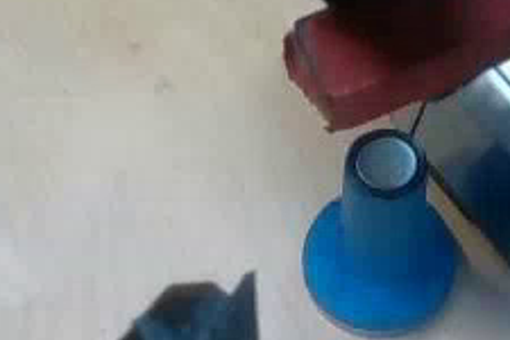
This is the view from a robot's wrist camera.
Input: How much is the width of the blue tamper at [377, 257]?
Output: 47 mm.
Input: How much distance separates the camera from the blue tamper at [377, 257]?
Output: 432 mm.
